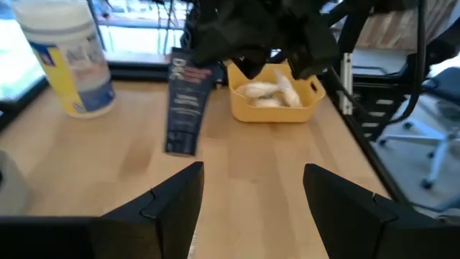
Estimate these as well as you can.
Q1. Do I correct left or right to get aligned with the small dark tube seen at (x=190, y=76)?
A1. Left!

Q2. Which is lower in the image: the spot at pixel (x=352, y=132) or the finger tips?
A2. In the image, the finger tips appear lower than the spot at pixel (x=352, y=132).

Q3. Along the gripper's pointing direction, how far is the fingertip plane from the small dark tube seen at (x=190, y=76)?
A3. Roughly 12.1 cm ahead of the tips.

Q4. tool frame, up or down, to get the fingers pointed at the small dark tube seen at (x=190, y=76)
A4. Move the gripper up.

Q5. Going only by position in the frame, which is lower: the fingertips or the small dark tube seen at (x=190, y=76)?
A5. The fingertips are lower in the frame.

